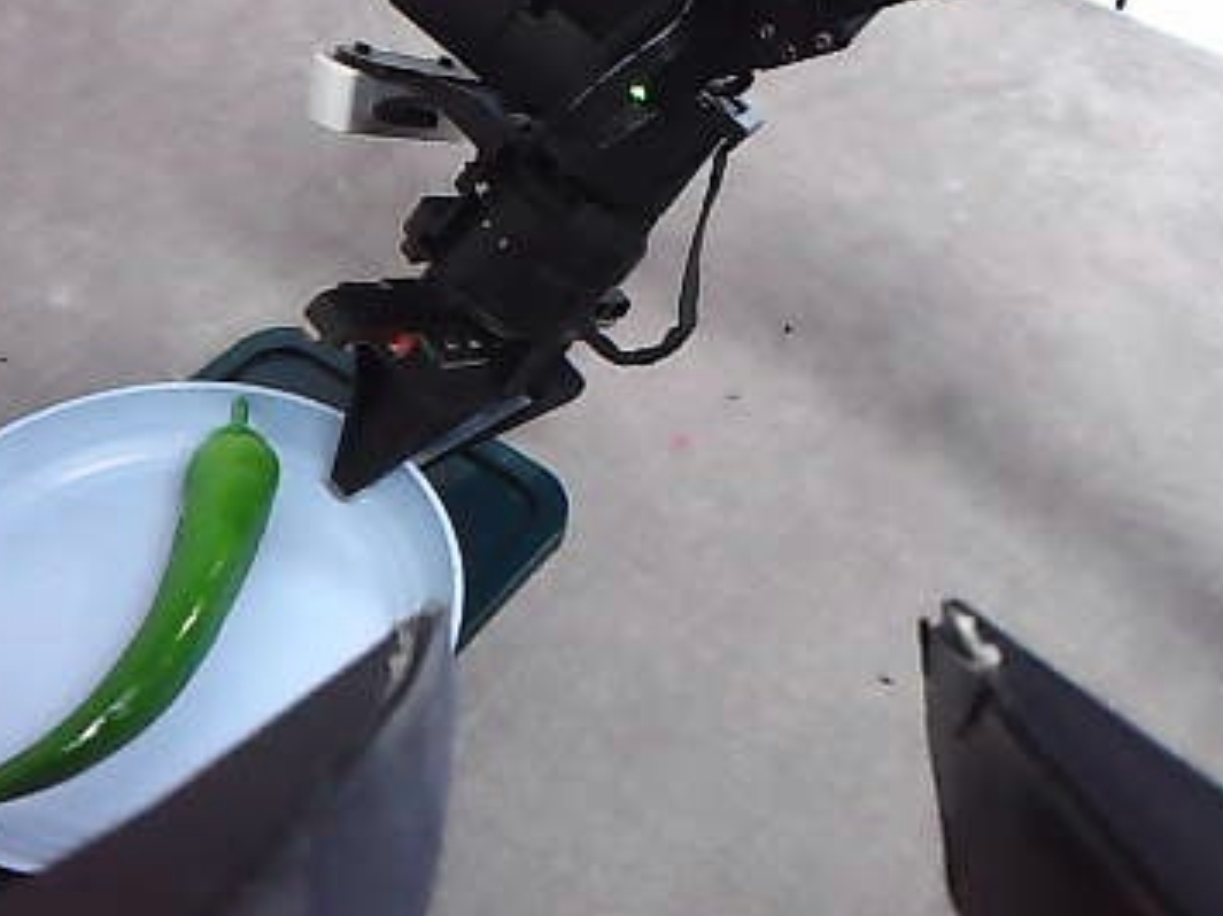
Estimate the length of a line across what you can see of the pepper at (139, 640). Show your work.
Physical size ≈ 14.3 cm
Endpoints: (35, 789), (273, 451)
Apparent size = √((273 - 35)² + (789 - 451)²) = 413 px
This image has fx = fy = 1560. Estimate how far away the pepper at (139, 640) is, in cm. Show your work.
Depth = focal length × physical size / apparent size = 1560 × 14.3 / 413 = 54.0 cm
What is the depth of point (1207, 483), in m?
0.669
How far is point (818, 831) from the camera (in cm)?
53.1
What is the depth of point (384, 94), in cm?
49.4
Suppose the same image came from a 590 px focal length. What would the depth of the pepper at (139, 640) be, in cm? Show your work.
Depth = focal length × physical size / apparent size = 590 × 14.3 / 413 = 20.4 cm
